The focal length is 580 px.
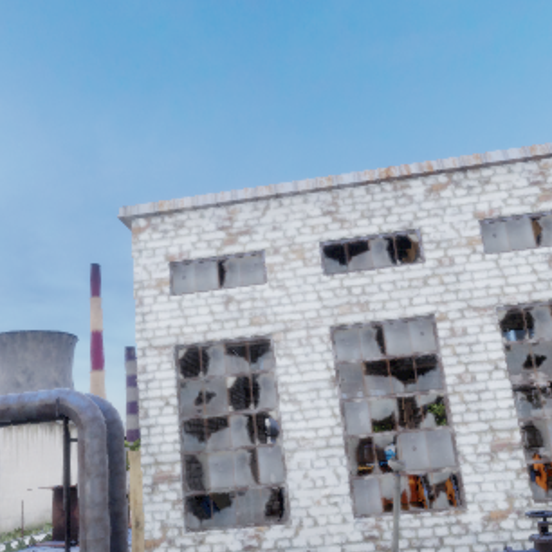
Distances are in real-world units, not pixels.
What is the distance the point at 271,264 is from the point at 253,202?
2.03 metres

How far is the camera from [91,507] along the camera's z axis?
11062 millimetres

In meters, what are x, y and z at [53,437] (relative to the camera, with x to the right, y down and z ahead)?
(-17.91, 13.09, 45.09)

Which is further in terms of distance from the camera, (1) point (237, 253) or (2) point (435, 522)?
(1) point (237, 253)

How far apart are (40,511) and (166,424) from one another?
3242 centimetres

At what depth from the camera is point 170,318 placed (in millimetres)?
16728

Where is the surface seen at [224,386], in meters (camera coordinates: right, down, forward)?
(-2.49, 5.42, 27.34)

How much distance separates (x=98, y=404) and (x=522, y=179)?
12965mm

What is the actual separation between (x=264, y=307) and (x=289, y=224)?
2.60 meters

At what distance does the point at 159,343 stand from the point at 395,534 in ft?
31.7

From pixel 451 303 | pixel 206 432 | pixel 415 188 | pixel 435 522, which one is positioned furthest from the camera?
pixel 206 432

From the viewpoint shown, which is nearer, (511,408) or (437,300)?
(511,408)

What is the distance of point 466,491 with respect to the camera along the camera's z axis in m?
14.5

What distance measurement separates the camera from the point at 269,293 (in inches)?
654

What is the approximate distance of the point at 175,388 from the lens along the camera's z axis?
16.1m

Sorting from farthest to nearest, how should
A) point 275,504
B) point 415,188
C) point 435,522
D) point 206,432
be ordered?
point 275,504
point 206,432
point 415,188
point 435,522

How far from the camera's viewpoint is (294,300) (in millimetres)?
16475

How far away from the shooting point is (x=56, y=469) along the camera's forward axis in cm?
4484

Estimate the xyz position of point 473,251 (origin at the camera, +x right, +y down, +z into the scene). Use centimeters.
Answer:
(548, -61, 1630)

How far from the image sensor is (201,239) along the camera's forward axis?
57.0 ft

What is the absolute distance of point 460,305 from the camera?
52.1 ft

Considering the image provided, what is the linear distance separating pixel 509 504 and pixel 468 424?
2148 mm

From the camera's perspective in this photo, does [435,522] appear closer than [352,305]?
Yes
